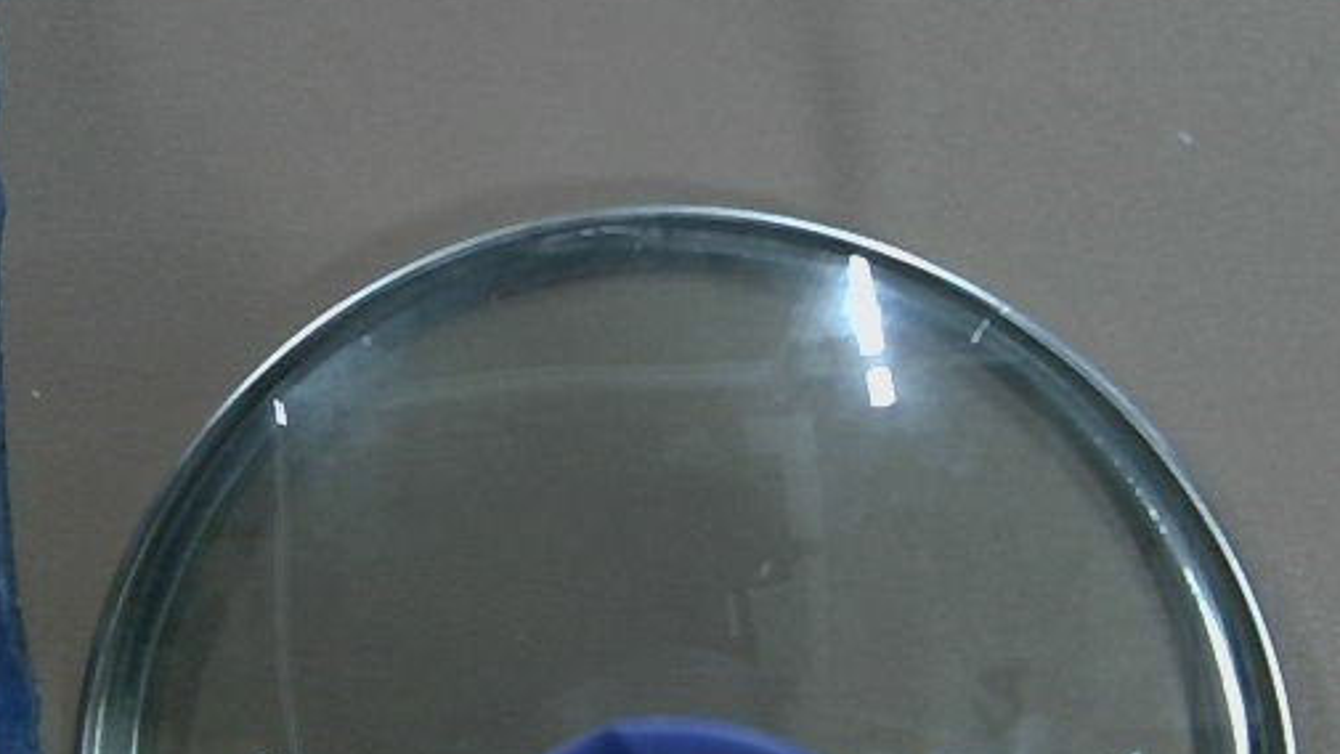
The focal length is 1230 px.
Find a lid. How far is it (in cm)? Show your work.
Pixel: (677, 463)
Edge pixels: (134, 552), (1227, 552)
Span in the image = 1227 - 134 = 1093 px
Physical span ≈ 16.1 cm
Distance = focal length × physical span / span in the image = 1230 × 16.1 / 1093 = 18.1 cm
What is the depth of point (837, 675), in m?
0.179
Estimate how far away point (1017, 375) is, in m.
0.179
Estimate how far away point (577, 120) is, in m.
0.185
